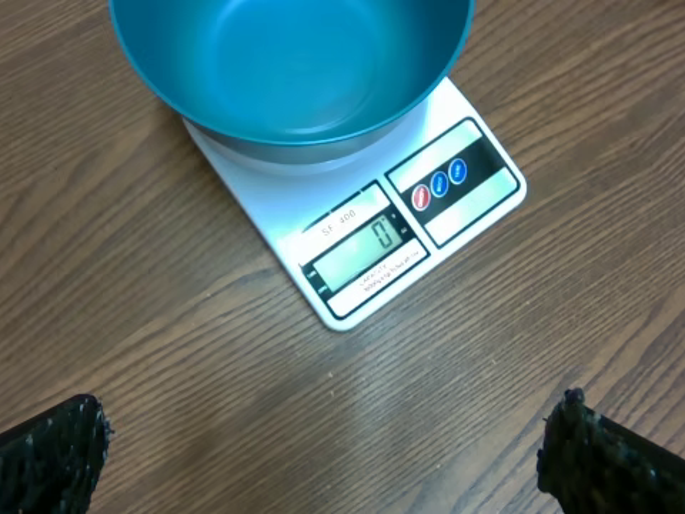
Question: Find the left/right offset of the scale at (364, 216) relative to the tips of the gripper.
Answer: 0.7 in to the right

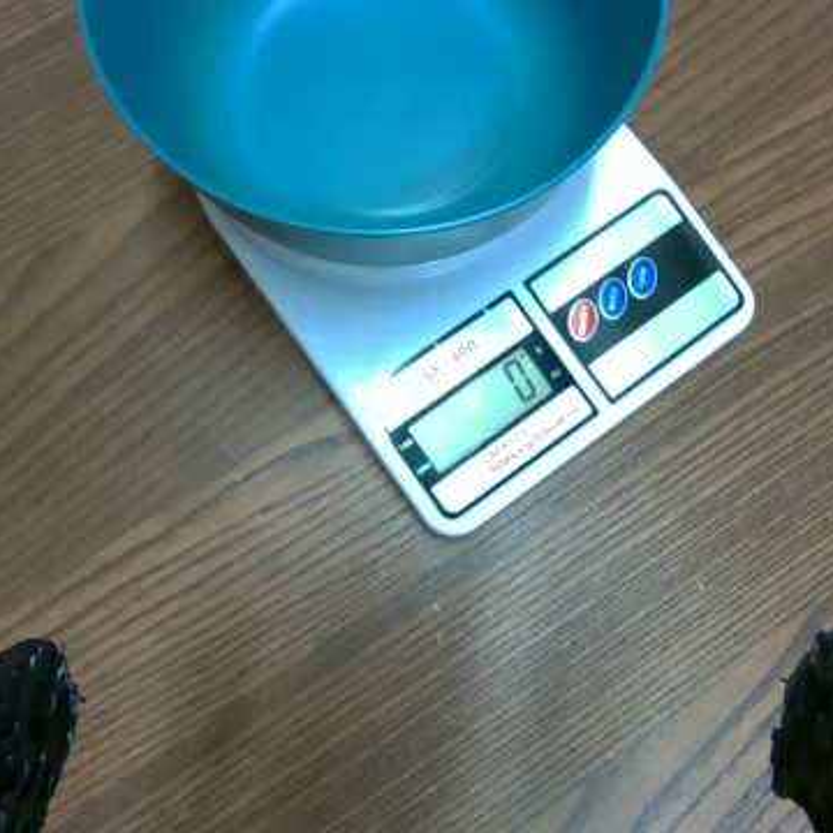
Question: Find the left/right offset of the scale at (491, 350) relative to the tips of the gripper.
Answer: 0.7 in to the right

